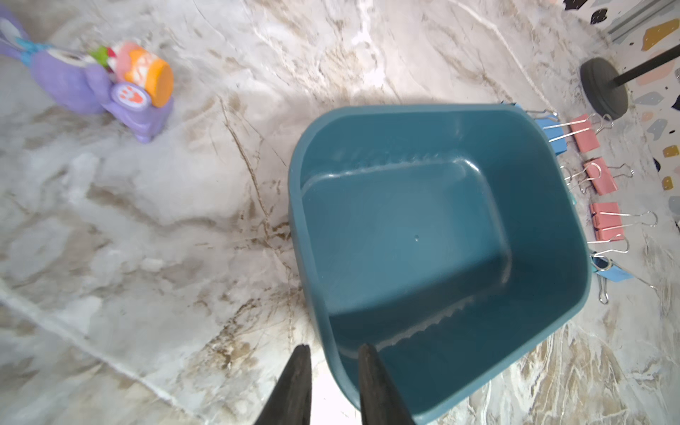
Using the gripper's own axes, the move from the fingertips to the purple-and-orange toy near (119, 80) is 11.4 centimeters to the left, 9.2 centimeters up and 8.0 centimeters forward.
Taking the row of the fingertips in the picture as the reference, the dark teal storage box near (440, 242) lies above it.
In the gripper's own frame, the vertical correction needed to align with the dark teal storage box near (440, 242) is 3.2 centimeters down.
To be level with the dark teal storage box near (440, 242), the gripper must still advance 12.9 centimeters.
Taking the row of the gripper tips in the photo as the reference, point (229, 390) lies below it.
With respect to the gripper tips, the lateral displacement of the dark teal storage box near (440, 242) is 9.7 centimeters to the right.
